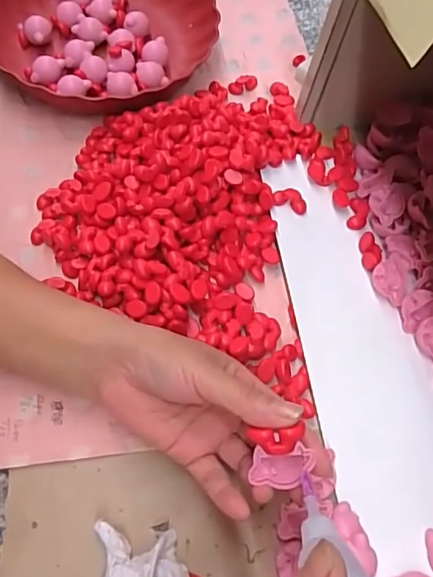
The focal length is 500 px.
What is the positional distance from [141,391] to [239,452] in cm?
7.3

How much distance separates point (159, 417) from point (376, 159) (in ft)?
0.99

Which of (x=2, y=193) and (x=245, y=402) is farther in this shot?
(x=2, y=193)

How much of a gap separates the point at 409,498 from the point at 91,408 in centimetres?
22.4

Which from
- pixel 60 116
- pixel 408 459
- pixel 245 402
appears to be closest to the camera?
pixel 245 402

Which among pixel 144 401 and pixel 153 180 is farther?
pixel 153 180

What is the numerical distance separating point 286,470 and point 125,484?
4.74 inches

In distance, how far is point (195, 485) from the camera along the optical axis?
36.4 cm

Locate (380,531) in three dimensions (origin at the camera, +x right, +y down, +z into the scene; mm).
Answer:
(105, 156, 357)

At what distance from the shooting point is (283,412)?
288mm

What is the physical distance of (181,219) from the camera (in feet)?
1.35

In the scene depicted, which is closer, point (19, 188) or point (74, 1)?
point (19, 188)

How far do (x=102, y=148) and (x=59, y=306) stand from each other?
18.6 centimetres

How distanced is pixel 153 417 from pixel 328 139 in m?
0.33

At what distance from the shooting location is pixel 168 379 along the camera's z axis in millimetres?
305

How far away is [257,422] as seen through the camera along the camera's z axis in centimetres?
29.0

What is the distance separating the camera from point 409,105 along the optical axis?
446 mm

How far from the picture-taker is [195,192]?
1.328 ft

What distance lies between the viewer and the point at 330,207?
17.59 inches

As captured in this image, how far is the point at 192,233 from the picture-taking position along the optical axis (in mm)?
410

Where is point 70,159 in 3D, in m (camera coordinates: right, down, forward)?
(-0.139, -0.123, 0.459)

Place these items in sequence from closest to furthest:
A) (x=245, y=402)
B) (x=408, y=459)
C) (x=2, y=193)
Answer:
(x=245, y=402) < (x=408, y=459) < (x=2, y=193)

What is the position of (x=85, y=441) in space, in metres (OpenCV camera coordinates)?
(-0.093, 0.106, 0.361)
